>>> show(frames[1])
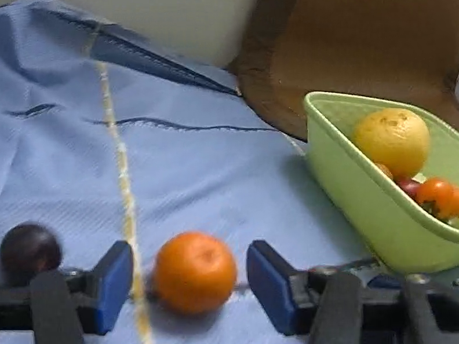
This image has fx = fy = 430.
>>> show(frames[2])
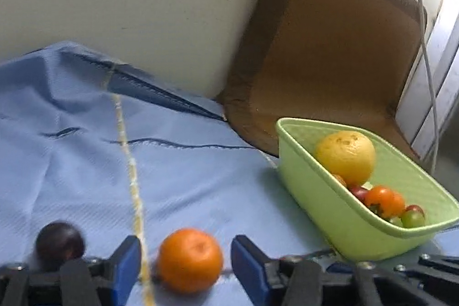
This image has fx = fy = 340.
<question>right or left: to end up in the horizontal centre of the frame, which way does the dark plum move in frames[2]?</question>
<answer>Right.</answer>
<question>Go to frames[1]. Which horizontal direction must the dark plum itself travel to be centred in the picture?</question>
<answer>Right.</answer>
